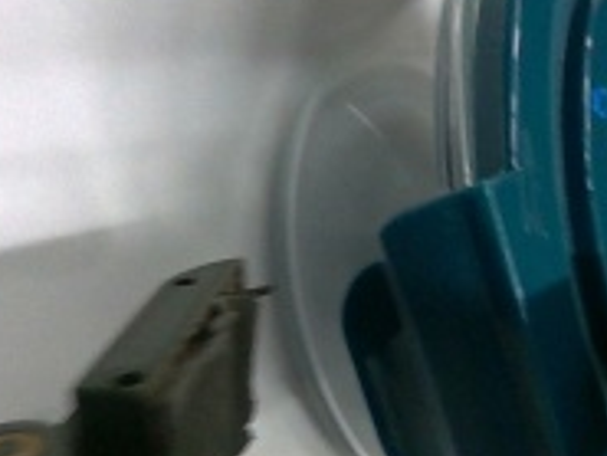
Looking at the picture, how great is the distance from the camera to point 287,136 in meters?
0.159

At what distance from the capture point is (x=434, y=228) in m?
0.087

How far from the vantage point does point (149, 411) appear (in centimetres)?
6.6

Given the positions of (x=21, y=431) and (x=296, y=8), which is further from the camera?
(x=296, y=8)

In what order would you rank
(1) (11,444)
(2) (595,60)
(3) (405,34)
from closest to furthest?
1. (1) (11,444)
2. (2) (595,60)
3. (3) (405,34)

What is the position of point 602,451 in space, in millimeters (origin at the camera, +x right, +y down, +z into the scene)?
(39, 29, 87)

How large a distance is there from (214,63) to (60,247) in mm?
51

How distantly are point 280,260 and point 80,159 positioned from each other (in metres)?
0.045

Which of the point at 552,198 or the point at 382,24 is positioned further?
the point at 382,24

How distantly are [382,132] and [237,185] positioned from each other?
5.1cm

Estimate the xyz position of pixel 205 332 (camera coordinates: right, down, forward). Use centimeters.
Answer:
(-1.1, 1.2, 8.3)

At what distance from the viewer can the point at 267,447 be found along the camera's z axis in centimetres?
13.9

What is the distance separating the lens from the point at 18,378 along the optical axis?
11.0 cm

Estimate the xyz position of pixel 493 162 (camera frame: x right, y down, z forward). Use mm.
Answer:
(25, -9, 92)

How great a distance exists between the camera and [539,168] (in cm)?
9.2

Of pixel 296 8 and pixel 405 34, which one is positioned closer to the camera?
pixel 296 8

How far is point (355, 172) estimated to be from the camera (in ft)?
0.566

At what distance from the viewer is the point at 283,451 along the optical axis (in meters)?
0.141

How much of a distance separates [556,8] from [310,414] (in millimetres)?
91

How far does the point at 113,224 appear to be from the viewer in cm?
12.6

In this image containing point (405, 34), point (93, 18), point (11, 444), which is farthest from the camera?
point (405, 34)

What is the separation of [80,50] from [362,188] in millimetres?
71

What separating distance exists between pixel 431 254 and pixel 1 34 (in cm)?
7.8
